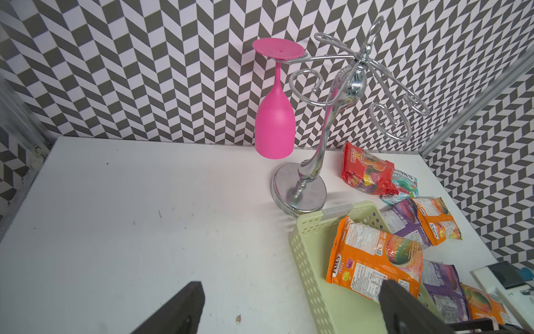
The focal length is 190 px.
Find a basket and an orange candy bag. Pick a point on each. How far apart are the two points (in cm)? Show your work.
Basket: pixel (343, 312), depth: about 36.7 cm
Orange candy bag: pixel (373, 256), depth: about 38.2 cm
Difference across the image: about 11.7 cm
Depth difference = 38.2 - 36.7 = 1.5 cm
Distance = sqrt(difference across the image^2 + depth difference^2) = sqrt(11.7^2 + 1.5^2) = 11.8 cm
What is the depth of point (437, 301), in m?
0.421
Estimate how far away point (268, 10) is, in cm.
31.5
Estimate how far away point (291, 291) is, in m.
0.357
